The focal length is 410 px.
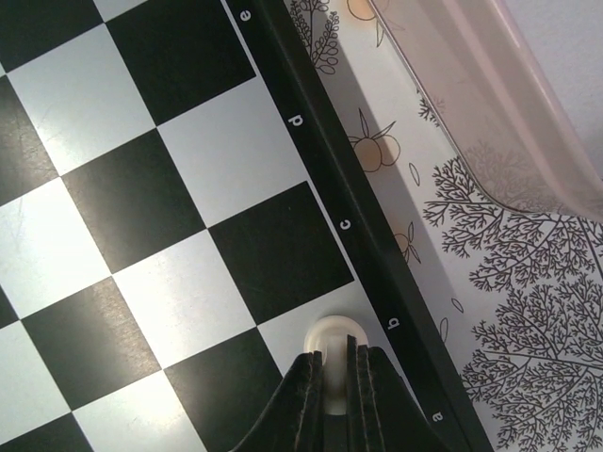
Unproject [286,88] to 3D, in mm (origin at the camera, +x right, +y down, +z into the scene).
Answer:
(-4, -38, 113)

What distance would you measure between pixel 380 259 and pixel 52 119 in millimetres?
101

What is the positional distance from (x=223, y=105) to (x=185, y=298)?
5.6 cm

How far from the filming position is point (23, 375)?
0.417 ft

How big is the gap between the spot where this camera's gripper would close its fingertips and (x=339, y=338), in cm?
1.7

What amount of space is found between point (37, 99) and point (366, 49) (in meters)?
0.097

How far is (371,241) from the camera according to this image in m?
0.114

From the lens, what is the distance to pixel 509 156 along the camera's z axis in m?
0.094

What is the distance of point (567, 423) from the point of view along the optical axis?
0.128 m

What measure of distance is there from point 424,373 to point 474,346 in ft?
0.085

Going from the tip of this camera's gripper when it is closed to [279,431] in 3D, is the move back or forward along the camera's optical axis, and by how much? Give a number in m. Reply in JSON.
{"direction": "back", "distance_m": 0.035}

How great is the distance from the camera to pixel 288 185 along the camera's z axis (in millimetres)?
115

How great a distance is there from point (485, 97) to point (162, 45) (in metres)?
0.087

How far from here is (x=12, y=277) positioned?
0.125 metres

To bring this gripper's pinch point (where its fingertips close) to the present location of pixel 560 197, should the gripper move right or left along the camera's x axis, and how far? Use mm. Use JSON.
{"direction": "right", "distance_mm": 46}

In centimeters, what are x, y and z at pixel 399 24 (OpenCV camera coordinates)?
(2.9, -6.0, 11.9)

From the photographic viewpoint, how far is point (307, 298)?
0.383ft

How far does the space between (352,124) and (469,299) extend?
0.225 feet

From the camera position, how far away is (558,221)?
0.124 meters

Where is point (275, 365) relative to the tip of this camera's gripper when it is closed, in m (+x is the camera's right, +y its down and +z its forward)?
(-0.017, 0.006, 0.025)

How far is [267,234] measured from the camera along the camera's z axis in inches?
4.58

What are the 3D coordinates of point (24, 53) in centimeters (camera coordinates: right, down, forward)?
(-7.7, -4.8, 11.9)
